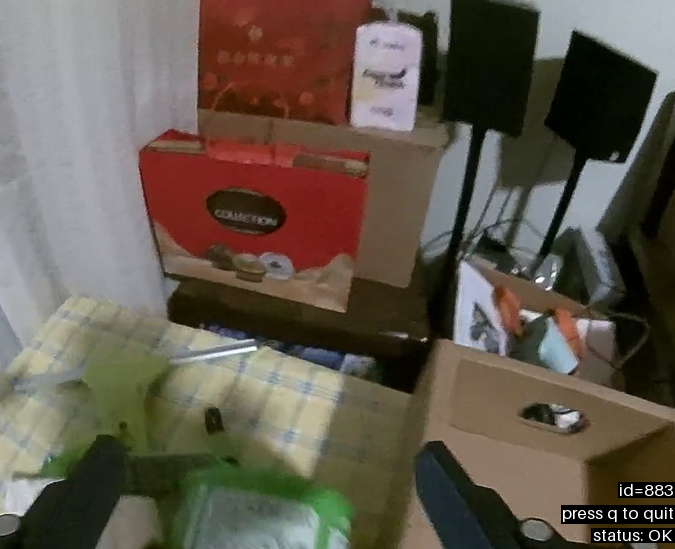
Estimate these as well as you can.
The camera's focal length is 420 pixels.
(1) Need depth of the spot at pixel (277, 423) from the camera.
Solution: About 0.310 m from the camera.
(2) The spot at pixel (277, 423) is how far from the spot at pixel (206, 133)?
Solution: Around 0.469 m.
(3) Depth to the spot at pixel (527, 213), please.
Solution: The depth is 0.984 m.
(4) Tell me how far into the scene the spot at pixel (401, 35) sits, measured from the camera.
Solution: Approximately 0.525 m.
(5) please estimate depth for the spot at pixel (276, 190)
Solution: Roughly 0.549 m.
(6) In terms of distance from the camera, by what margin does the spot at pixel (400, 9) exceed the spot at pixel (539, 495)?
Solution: 0.471 m behind.
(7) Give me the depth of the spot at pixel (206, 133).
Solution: The spot at pixel (206, 133) sits about 0.600 m away.
